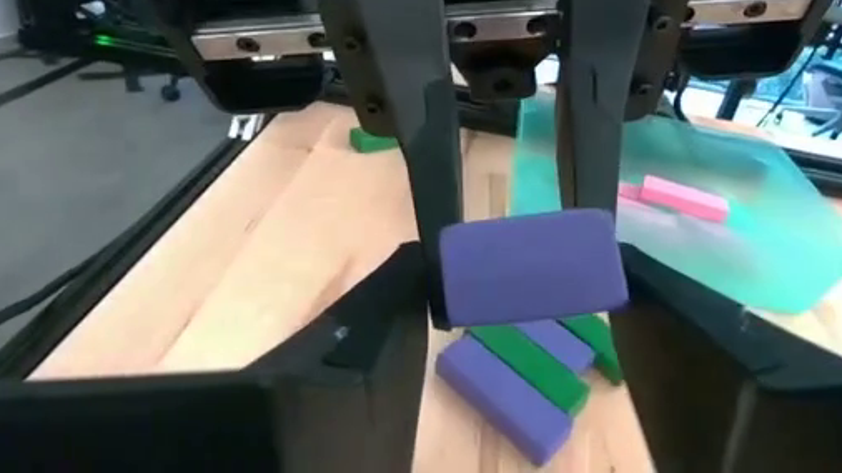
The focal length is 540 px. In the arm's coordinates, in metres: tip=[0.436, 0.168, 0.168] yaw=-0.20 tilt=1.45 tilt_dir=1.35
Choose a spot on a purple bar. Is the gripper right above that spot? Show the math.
Purple bar: at (533, 268)
Where the gripper would land: below the image
Gap right in the image ≈ -0.005 m
Gap up in the image ≈ -0.020 m (measured parallel to the ground, though from here the point appears above the landing spot)
Image right, in the arm's axes = (cos(yaw), sin(yaw)) = (cos(-0.20), sin(-0.20)) = (0.980, -0.199)
Image up, in the arm's axes = (-sin(yaw), cos(yaw)) = (0.199, 0.980)
Move = gap right · image right + gap up · image up = -0.005 · (0.980, -0.199) + (-0.020) · (0.199, 0.980) = (-0.009, -0.019) m
Goal = tip + move = (0.436, 0.168) + (-0.009, -0.019) = (0.427, 0.149) m
Distance to move = √((-0.009)² + (-0.019)²) = 0.021 m
Lined up (within 0.02 m)? 0.021 ≥ 0.02, so no
